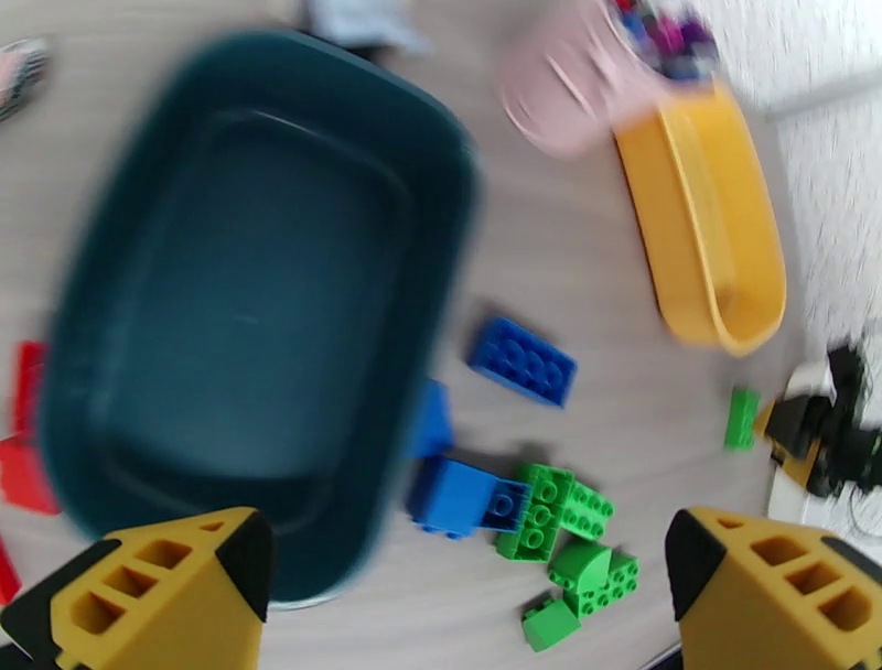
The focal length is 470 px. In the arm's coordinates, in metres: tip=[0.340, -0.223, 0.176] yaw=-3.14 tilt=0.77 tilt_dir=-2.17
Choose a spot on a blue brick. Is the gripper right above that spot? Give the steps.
Blue brick: at (509, 354)
Where the gripper would land: (310, 452)
Offset right in the picture ≈ 0.109 m
Offset up in the picture ≈ 0.056 m
Picture right, in the arm's axes = (cos(yaw), sin(yaw)) = (cos(-3.14), sin(-3.14)) = (-1.000, -0.002)
Picture up, in the arm's axes = (-sin(yaw), cos(yaw)) = (0.002, -1.000)
Move = offset right × picture right + offset up × picture up = 0.109 × (-1.000, -0.002) + 0.056 × (0.002, -1.000) = (-0.109, -0.056) m
Target = tip + move = (0.340, -0.223) + (-0.109, -0.056) = (0.231, -0.279) m
Distance to move = √((-0.109)² + (-0.056)²) = 0.123 m
Lined up (within 0.02 m)? 0.123 ≥ 0.02, so no
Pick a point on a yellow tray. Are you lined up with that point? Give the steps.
Yellow tray: at (711, 207)
Where the gripper would land: (310, 452)
Offset right in the picture ≈ 0.368 m
Offset up in the picture ≈ 0.210 m
Picture right, in the arm's axes = (cos(yaw), sin(yaw)) = (cos(-3.14), sin(-3.14)) = (-1.000, -0.002)
Picture up, in the arm's axes = (-sin(yaw), cos(yaw)) = (0.002, -1.000)
Move = offset right × picture right + offset up × picture up = 0.368 × (-1.000, -0.002) + 0.210 × (0.002, -1.000) = (-0.368, -0.211) m
Target = tip + move = (0.340, -0.223) + (-0.368, -0.211) = (-0.028, -0.434) m
Distance to move = √((-0.368)² + (-0.211)²) = 0.424 m
Lined up (within 0.02 m)? 0.424 ≥ 0.02, so no
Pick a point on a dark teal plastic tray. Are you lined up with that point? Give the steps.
Dark teal plastic tray: at (249, 312)
Where the gripper would land: (310, 452)
Offset right in the picture ≈ -0.035 m
Offset up in the picture ≈ 0.071 m
Picture right, in the arm's axes = (cos(yaw), sin(yaw)) = (cos(-3.14), sin(-3.14)) = (-1.000, -0.002)
Picture up, in the arm's axes = (-sin(yaw), cos(yaw)) = (0.002, -1.000)
Move = offset right × picture right + offset up × picture up = -0.035 × (-1.000, -0.002) + 0.071 × (0.002, -1.000) = (0.035, -0.071) m
Target = tip + move = (0.340, -0.223) + (0.035, -0.071) = (0.375, -0.294) m
Distance to move = √(0.035² + (-0.071)²) = 0.079 m
Lined up (within 0.02 m)? 0.079 ≥ 0.02, so no
